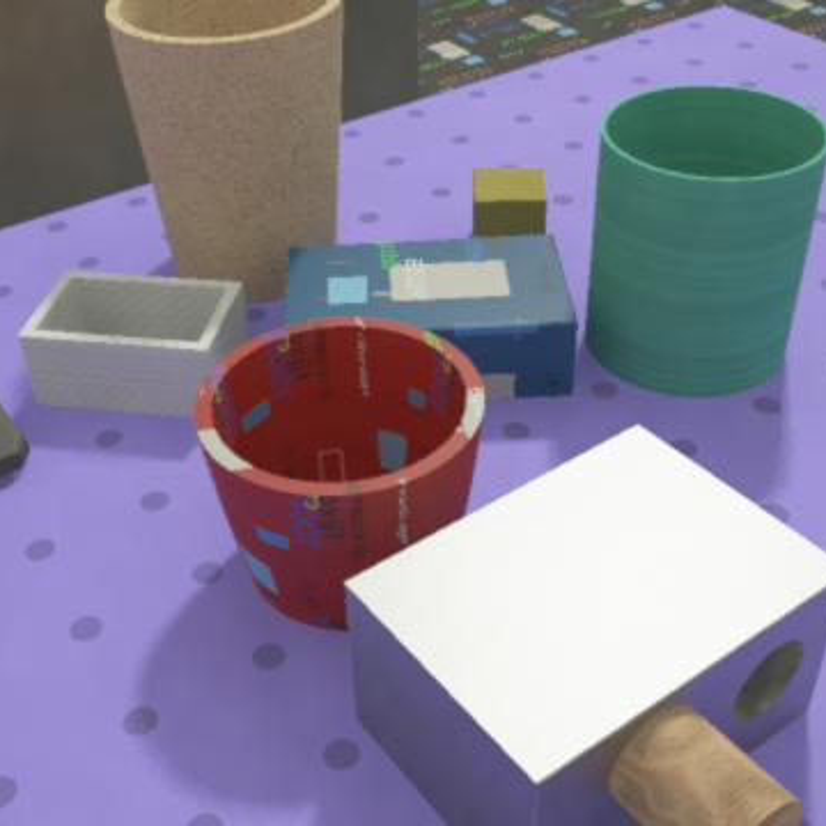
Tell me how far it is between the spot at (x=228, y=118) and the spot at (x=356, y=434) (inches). 5.2 inches
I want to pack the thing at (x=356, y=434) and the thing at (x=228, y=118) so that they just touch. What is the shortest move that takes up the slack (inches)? 4.1 inches
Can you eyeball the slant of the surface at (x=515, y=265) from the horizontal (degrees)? 0°
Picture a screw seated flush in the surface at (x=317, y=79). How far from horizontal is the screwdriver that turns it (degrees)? 5°
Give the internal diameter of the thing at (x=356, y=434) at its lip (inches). 2.8 inches
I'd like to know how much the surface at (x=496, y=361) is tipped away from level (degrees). 90°
